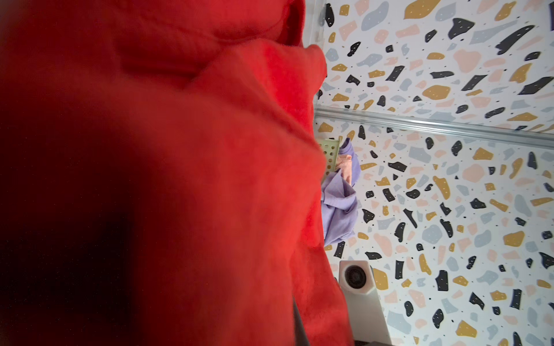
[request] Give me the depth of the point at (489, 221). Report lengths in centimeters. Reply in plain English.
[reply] Maybe 59.5 cm.
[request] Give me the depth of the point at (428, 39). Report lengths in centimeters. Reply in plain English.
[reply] Maybe 42.0 cm.
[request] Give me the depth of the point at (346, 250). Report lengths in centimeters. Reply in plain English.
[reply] Maybe 64.0 cm.
